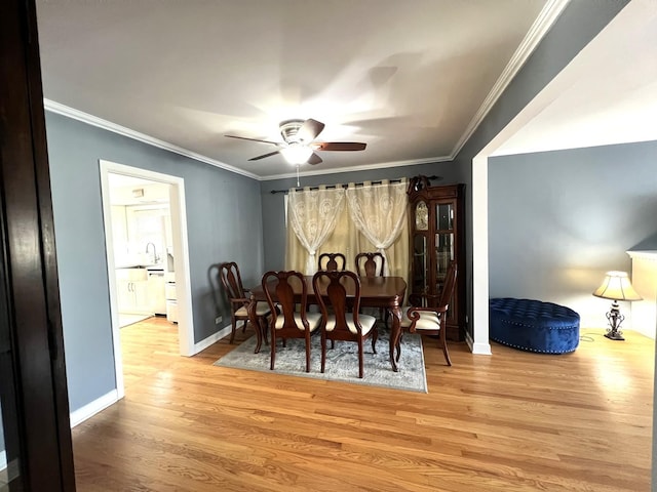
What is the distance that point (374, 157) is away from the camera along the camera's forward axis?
377 cm

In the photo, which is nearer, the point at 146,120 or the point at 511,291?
the point at 146,120

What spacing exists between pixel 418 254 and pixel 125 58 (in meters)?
3.54

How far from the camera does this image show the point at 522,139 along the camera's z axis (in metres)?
3.24

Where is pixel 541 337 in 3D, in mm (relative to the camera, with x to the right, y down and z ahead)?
(2298, 991, 2918)

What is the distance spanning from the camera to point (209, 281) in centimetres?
354

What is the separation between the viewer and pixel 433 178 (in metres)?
3.90

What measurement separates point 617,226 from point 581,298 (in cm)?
101

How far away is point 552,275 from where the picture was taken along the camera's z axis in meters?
3.65

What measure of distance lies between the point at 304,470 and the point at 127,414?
159 cm

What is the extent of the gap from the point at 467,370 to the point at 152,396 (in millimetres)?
2949

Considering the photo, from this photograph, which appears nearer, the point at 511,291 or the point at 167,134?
the point at 167,134

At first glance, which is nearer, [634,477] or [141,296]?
[634,477]

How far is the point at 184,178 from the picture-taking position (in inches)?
125

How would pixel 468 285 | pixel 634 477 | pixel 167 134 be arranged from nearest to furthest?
pixel 634 477 → pixel 167 134 → pixel 468 285

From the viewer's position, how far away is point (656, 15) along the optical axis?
3.04 feet

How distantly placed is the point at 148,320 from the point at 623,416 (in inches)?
231

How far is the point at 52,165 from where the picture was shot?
1963 millimetres

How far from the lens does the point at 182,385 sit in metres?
2.55

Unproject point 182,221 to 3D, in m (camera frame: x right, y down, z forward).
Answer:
(-1.69, -0.28, 3.12)

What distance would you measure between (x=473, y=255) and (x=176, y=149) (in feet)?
11.5

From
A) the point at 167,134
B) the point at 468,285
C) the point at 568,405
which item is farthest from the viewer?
the point at 468,285

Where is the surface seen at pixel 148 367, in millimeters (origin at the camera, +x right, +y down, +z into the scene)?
(-1965, 1326, 2949)
